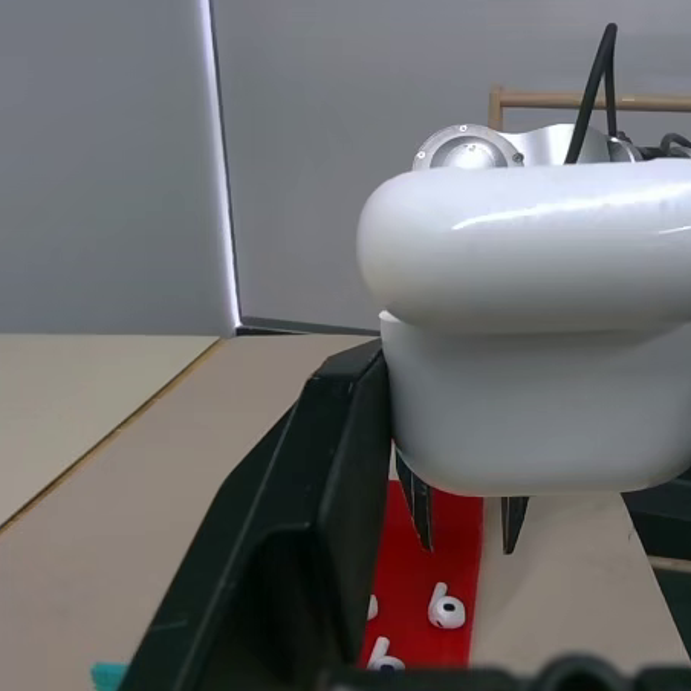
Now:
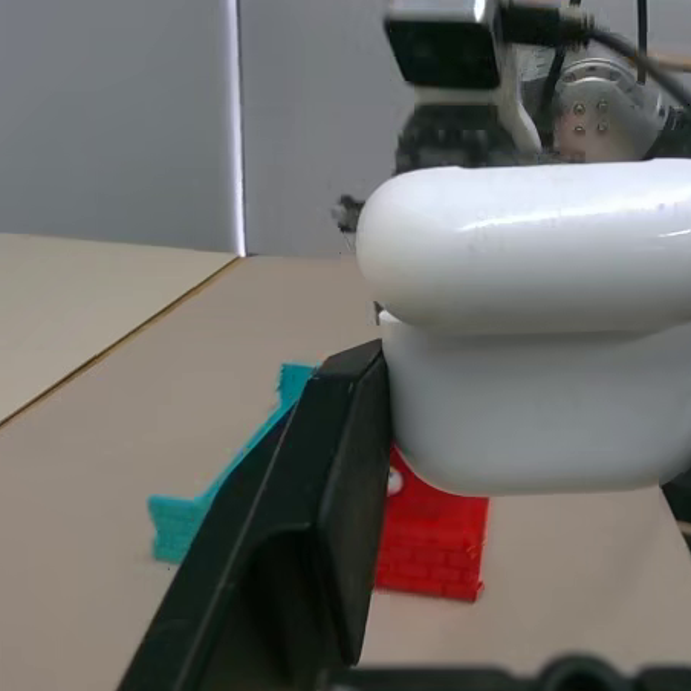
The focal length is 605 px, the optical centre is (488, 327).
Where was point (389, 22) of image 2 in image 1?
moved
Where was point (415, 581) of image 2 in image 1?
out of view
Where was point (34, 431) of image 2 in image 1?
[7, 560]
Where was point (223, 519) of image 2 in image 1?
on the gripper
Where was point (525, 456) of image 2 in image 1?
moved
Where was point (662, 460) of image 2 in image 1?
on the gripper
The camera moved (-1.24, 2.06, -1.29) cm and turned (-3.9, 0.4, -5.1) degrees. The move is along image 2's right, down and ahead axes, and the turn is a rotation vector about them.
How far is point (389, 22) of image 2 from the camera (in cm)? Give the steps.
In image 1: it moved, so can't triangulate
Estimated depth: about 20.4 cm
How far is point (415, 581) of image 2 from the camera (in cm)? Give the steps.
In image 1: out of view, so can't triangulate
Estimated depth: about 25.9 cm
